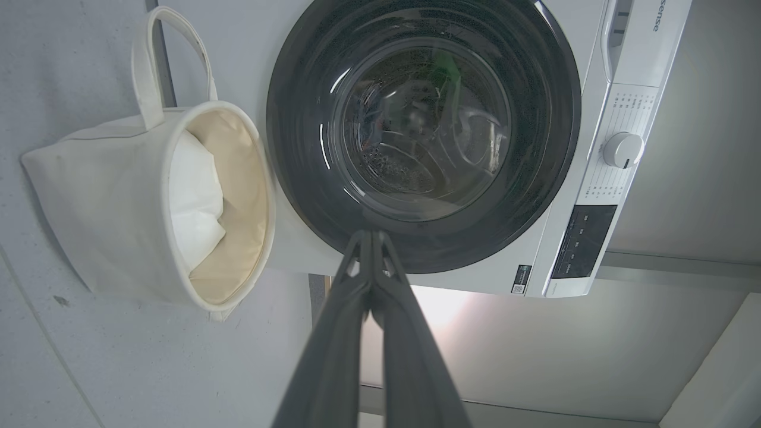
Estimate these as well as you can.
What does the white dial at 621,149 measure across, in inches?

About 2.2 inches

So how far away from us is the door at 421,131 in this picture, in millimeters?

About 508 millimeters

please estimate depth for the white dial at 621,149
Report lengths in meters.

About 0.440 meters

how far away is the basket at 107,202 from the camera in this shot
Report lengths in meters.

About 0.319 meters

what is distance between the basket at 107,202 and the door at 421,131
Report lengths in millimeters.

About 443 millimeters

